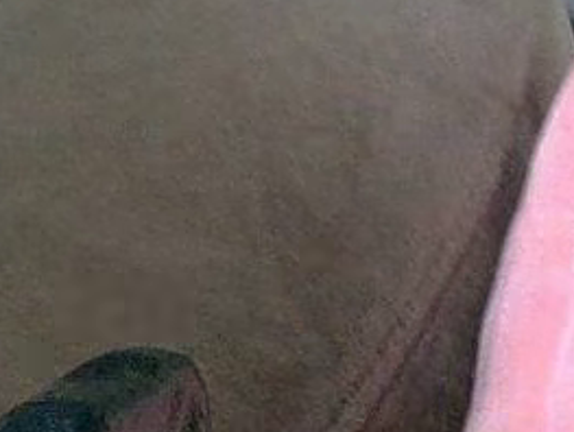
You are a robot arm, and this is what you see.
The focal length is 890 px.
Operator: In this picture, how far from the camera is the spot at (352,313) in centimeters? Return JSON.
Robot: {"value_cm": 23.2}
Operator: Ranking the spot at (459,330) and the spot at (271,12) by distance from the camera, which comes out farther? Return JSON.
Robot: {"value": "spot at (271,12)"}
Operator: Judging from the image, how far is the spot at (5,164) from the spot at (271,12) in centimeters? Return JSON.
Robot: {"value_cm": 9.5}
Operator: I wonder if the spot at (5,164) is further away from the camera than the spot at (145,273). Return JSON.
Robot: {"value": true}
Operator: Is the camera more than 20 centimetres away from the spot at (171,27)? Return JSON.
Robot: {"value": true}
